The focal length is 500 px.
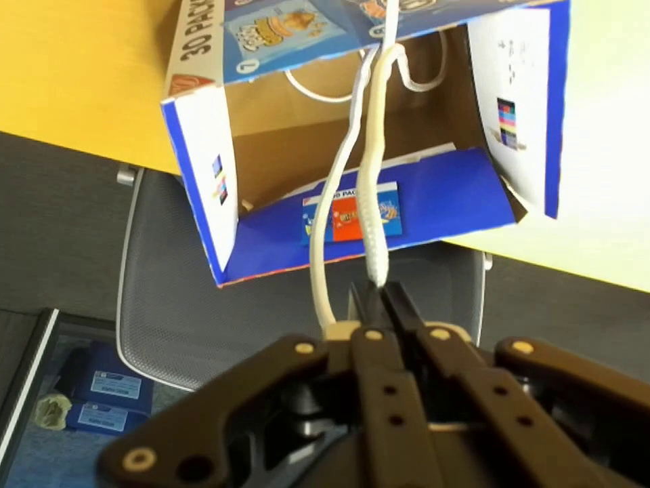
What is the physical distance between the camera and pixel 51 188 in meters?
1.729

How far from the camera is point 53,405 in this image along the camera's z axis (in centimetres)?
205.4

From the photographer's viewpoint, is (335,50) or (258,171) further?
(258,171)

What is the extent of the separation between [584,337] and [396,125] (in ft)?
8.789

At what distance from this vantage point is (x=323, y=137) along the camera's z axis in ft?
1.770

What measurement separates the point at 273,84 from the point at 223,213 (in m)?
0.204

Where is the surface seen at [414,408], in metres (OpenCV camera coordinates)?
(0.017, 0.031, 0.094)

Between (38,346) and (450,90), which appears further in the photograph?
(38,346)

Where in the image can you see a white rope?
[371, 177]

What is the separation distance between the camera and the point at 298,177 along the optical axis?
1.596 feet

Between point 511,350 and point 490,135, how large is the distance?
0.996 feet

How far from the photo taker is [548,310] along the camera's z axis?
260.1 cm

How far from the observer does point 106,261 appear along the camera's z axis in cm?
199.6

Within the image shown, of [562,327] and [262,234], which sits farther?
[562,327]

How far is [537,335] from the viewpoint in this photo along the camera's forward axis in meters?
2.750

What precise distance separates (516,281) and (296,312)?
1996 millimetres

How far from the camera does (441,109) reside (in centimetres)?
53.6

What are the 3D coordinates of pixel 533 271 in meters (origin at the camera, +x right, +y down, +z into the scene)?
(0.965, 0.128, 2.395)
